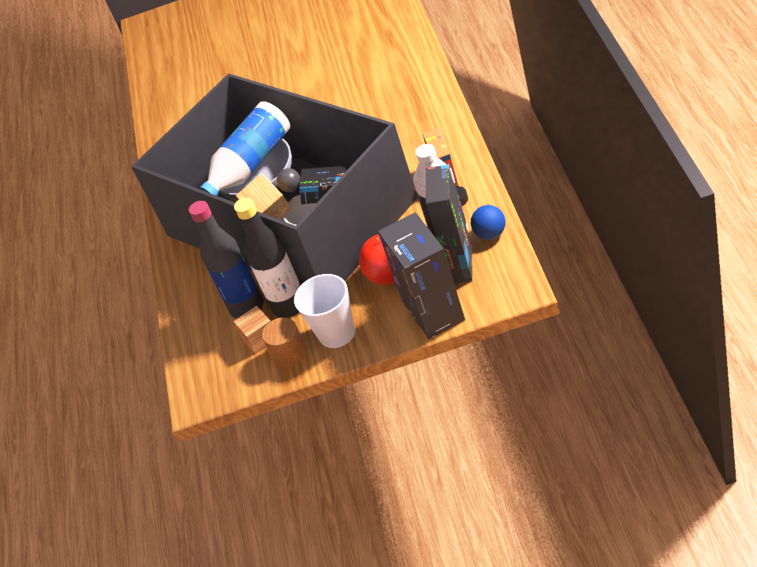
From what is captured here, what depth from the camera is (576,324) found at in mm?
2710

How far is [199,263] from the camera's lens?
2.186 meters

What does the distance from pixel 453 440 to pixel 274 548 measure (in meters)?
0.421

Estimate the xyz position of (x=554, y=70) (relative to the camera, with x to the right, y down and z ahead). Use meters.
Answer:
(0.377, -0.457, 2.695)

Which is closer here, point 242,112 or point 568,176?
point 242,112

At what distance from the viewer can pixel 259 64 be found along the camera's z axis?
8.342 ft

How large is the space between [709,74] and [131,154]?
5.150 feet

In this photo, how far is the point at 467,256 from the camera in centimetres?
197.8

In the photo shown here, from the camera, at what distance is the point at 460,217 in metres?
1.960

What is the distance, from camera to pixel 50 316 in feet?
10.315

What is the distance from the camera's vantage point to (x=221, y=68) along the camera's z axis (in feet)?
8.422

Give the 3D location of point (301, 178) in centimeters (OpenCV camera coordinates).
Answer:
(-12.7, -17.5, 208.7)

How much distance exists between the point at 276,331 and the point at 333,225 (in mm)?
194

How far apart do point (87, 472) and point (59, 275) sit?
2.191ft

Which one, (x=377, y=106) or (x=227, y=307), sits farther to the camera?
(x=377, y=106)

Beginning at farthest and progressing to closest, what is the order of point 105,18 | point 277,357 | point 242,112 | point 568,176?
point 105,18 > point 568,176 > point 242,112 > point 277,357

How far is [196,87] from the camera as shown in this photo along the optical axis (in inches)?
100.21
